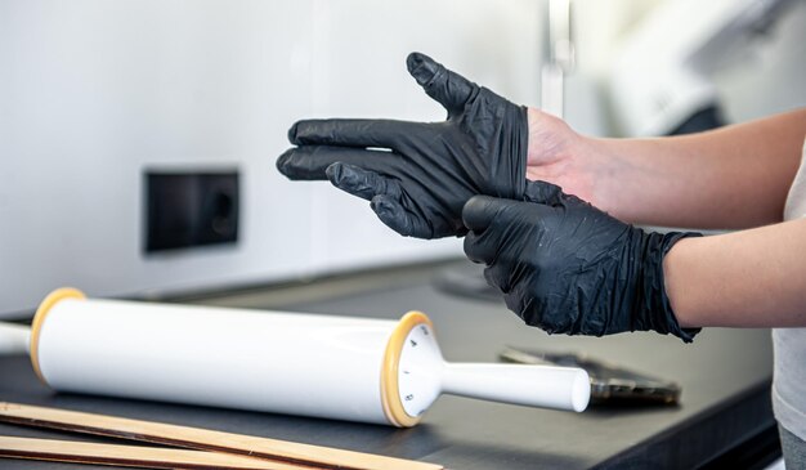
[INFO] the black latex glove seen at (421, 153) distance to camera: 1077 mm.
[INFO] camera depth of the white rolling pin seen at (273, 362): 1080 mm.
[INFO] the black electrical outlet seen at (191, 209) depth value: 1532 mm.
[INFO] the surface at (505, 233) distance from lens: 1014 mm.
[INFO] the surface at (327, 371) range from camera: 1066 mm.
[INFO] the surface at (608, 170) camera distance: 1232 mm.
